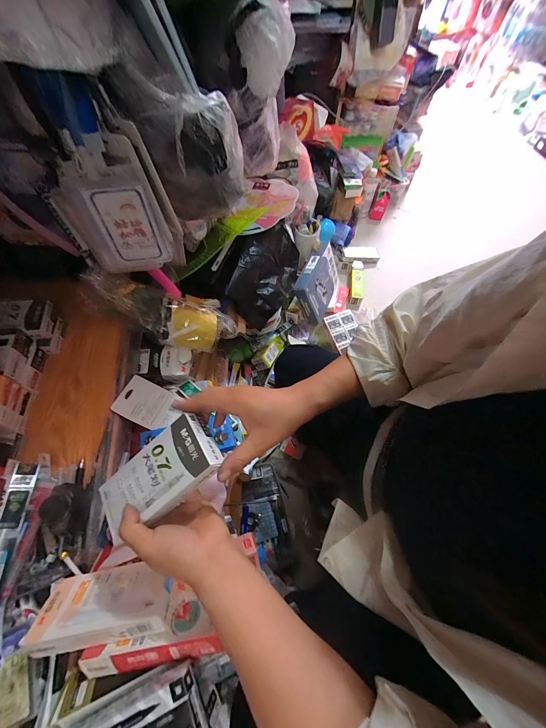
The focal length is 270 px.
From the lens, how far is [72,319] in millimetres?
562

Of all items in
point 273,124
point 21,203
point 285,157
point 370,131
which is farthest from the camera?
point 370,131

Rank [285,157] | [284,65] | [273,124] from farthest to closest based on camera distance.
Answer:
1. [285,157]
2. [273,124]
3. [284,65]

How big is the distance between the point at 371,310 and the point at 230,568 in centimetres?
75.4

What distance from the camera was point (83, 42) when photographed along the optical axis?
256 millimetres

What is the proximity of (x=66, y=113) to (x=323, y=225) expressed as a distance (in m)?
0.883

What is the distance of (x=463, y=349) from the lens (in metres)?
0.236

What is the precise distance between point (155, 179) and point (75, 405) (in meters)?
0.393

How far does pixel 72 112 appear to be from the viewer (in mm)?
287

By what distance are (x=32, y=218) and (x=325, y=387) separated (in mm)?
485

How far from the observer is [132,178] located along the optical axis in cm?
33.2

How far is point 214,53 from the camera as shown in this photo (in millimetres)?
340

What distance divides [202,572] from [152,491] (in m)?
0.096

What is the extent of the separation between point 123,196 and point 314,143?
90.5cm

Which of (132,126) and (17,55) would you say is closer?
(17,55)

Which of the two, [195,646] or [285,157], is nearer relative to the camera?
[195,646]

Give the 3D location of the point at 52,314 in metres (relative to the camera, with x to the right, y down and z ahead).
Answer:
(-0.433, -0.098, 0.538)

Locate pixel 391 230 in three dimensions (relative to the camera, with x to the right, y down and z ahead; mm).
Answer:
(611, -687, 1411)

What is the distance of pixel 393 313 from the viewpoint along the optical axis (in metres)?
0.357

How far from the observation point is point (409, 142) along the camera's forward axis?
1324mm

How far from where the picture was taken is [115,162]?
12.98 inches

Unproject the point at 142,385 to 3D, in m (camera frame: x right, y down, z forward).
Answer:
(-0.249, 0.042, 0.525)

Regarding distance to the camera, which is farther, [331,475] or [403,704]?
[331,475]
